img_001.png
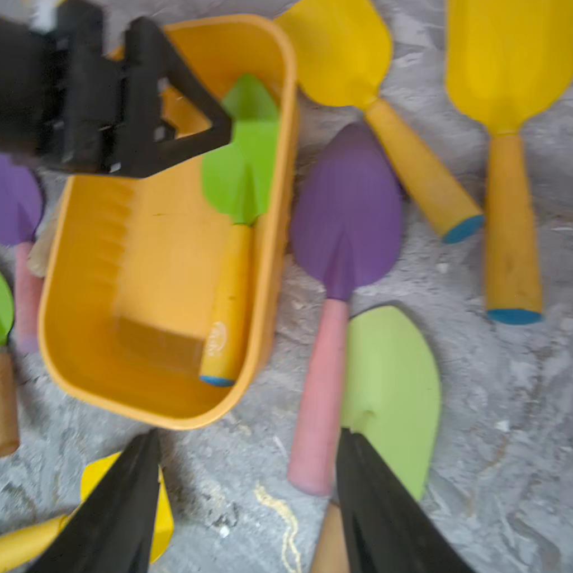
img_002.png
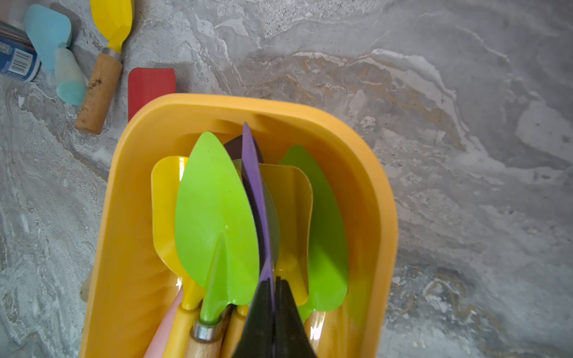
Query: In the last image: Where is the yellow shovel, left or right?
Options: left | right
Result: left
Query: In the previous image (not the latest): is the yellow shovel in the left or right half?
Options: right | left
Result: right
